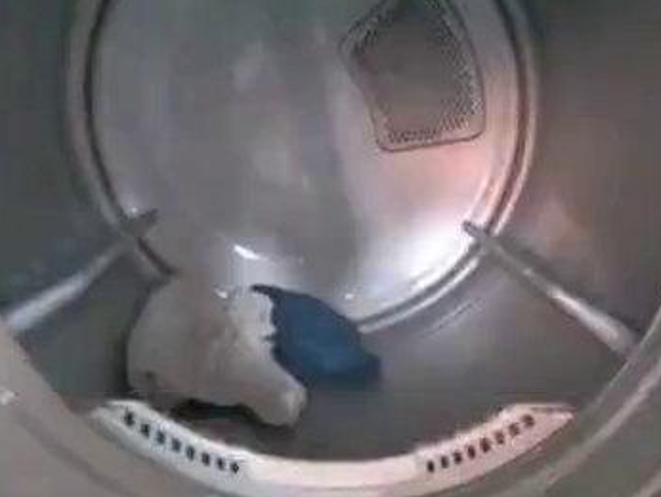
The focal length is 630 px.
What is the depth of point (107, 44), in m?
0.070
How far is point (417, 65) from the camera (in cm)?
7.6
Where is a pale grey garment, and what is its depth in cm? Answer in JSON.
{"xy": [199, 350], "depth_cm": 6.4}
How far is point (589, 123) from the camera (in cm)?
6.7
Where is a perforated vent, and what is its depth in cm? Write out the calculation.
Position in the image: (407, 52)
Edges: (360, 89), (470, 44)
Span in the image = √((470 - 360)² + (89 - 44)²) = 119 px
Physical span ≈ 1.4 cm
Distance = focal length × physical span / span in the image = 630 × 1.4 / 119 = 7.4 cm
